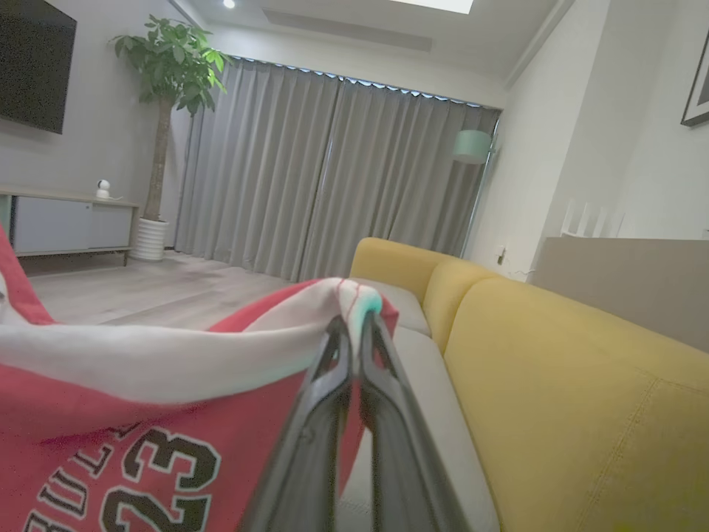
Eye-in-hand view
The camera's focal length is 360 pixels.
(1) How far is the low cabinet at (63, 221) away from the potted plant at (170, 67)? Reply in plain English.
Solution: Around 1.47 m, point to point.
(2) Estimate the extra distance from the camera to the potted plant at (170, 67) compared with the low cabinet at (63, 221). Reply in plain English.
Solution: The potted plant at (170, 67) is farther by 0.67 m.
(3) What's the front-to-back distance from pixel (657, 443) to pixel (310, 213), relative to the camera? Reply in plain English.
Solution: Just about 3.36 m.
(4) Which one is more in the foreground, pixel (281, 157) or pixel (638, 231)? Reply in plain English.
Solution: That's pixel (638, 231).
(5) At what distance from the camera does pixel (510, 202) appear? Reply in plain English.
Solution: Pixel (510, 202) sits about 2.37 m away.
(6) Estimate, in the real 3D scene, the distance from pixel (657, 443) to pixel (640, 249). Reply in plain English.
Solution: Around 0.73 m, point to point.
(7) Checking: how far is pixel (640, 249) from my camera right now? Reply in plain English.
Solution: 0.97 m or so.
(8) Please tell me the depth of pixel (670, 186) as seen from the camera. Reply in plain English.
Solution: Approximately 1.31 m.
